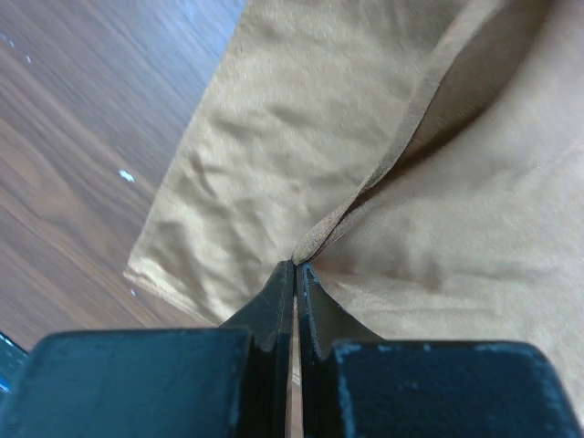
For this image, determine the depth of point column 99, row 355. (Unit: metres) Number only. 0.032
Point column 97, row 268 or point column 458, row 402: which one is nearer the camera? point column 458, row 402
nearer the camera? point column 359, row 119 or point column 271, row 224 point column 359, row 119
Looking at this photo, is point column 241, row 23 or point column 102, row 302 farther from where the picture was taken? point column 102, row 302
